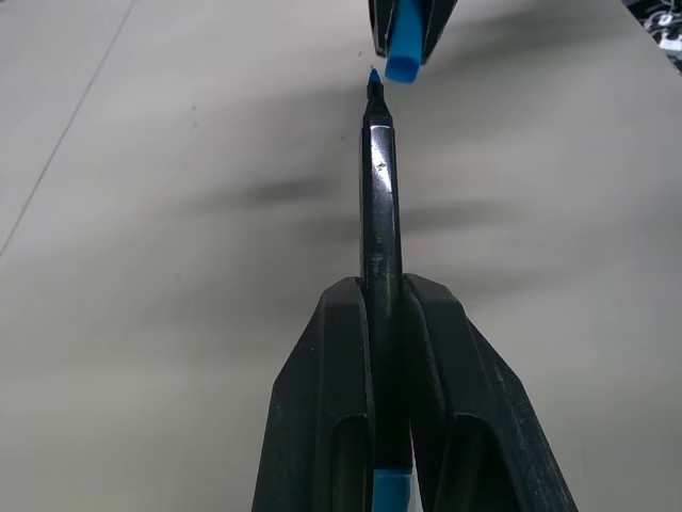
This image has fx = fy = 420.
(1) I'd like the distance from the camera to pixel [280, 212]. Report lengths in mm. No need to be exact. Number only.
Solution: 204
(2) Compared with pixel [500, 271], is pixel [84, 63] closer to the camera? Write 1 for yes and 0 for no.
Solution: 0
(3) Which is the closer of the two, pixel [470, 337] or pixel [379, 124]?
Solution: pixel [470, 337]
